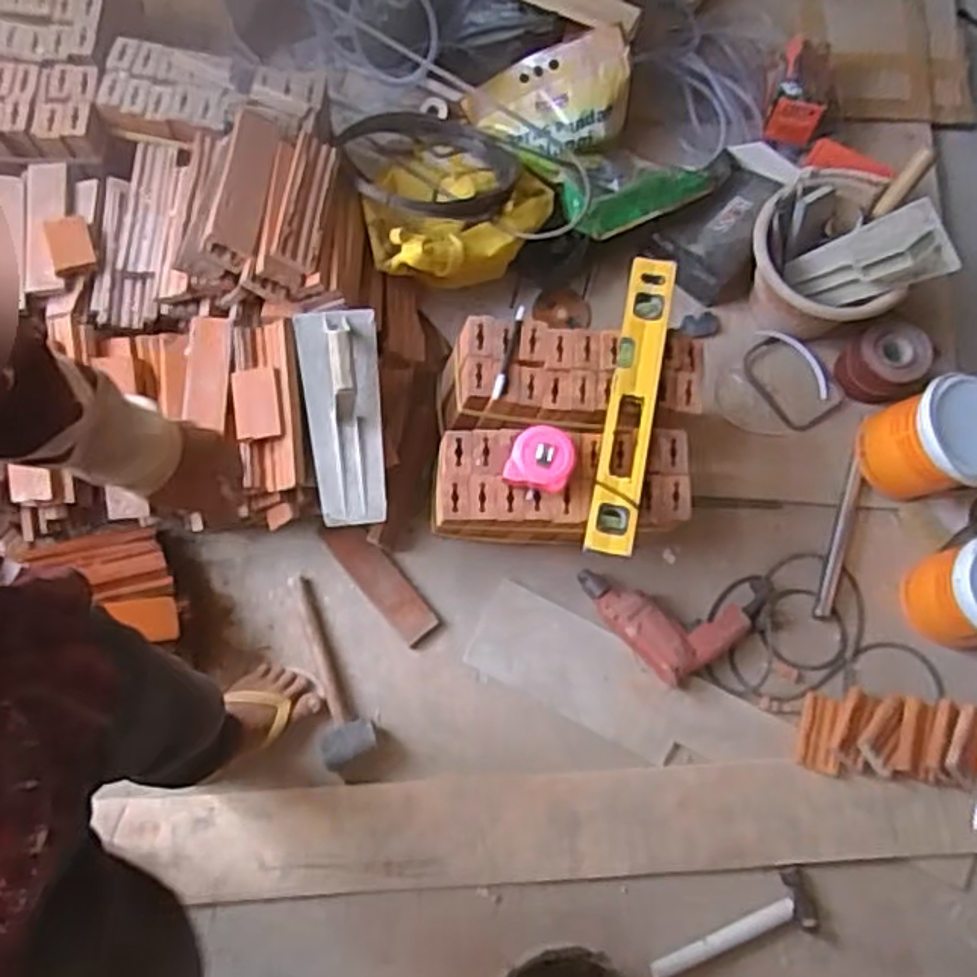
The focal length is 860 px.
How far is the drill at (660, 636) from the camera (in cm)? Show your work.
Edges: (578, 581), (762, 603)
True span: about 27.9 cm
Span in pixels = sqrt((762 - 578)^2 + (603 - 581)^2) = 185 px
Distance = focal length * true span / span in pixels = 860 * 27.9 / 185 = 129.7 cm
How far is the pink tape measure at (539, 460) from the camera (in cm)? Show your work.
Edges: (505, 461), (577, 461)
True span: about 9.6 cm
Span in pixels = 577 - 505 = 72 px
Distance = focal length * true span / span in pixels = 860 * 9.6 / 72 = 114.7 cm
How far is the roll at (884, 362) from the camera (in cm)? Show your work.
Edges: (832, 363), (935, 363)
True span: about 16.6 cm
Span in pixels = 935 - 832 = 103 px
Distance = focal length * true span / span in pixels = 860 * 16.6 / 103 = 138.6 cm
